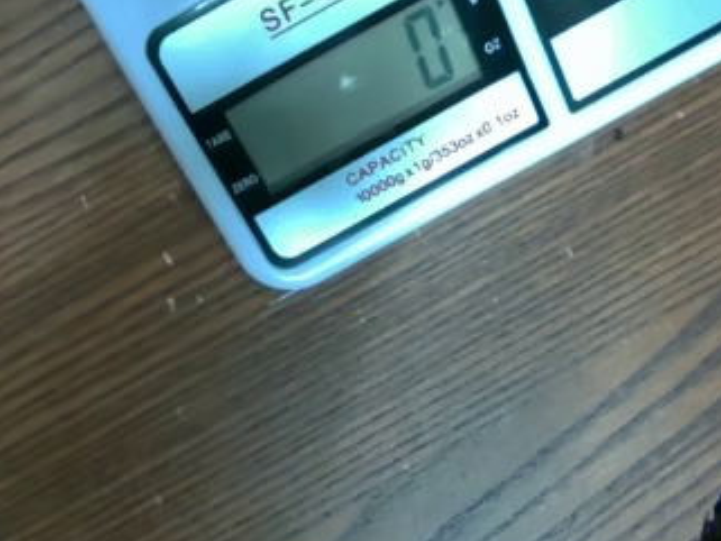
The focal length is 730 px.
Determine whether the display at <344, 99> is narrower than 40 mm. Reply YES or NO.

YES

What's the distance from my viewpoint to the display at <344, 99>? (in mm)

151 mm

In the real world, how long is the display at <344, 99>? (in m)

0.051 m

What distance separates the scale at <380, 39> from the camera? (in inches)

5.8 in

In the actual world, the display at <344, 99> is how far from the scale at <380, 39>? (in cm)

1.4 cm

